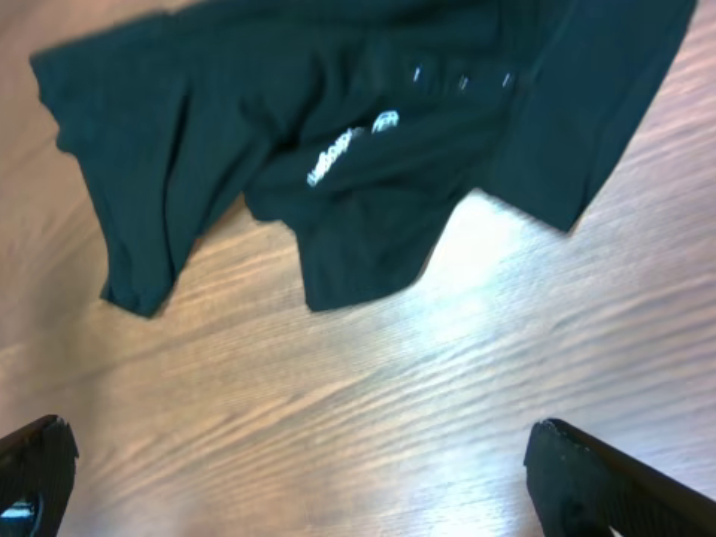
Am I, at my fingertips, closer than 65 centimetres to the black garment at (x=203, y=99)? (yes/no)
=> yes
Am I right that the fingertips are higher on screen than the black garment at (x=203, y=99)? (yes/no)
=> no
